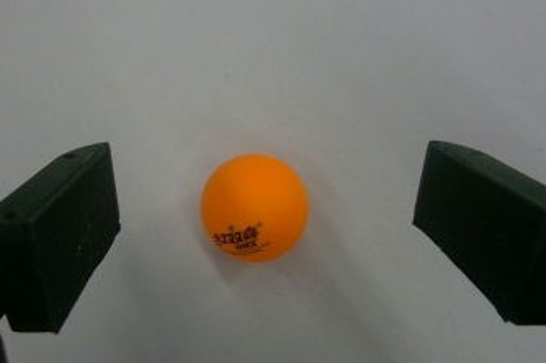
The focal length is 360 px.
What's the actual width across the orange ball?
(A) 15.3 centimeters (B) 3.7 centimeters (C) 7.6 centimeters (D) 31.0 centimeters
B
